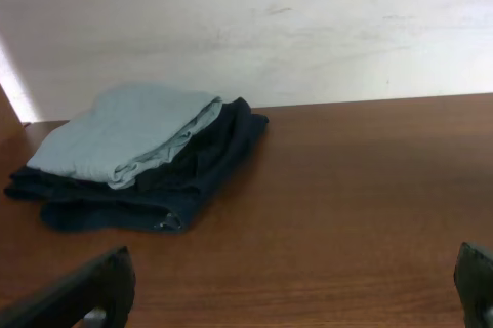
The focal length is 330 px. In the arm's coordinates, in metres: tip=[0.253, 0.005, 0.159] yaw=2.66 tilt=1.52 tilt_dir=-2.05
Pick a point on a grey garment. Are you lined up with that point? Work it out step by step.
Grey garment: at (126, 137)
Going straight down, the gripper lands: below the picture
Error right in the picture ≈ -0.219 m
Error up in the picture ≈ 0.296 m
Picture right, in the arm's axes = (cos(yaw), sin(yaw)) = (cos(2.66), sin(2.66)) = (-0.886, 0.463)
Picture up, in the arm's axes = (-sin(yaw), cos(yaw)) = (-0.463, -0.886)
Move = error right × picture right + error up × picture up = -0.219 × (-0.886, 0.463) + 0.296 × (-0.463, -0.886) = (0.057, -0.364) m
Goal = tip + move = (0.253, 0.005) + (0.057, -0.364) = (0.310, -0.359) m
Length of the move = √(0.057² + (-0.364)²) = 0.368 m
Lined up (within 0.02 m)? 0.368 ≥ 0.02, so no
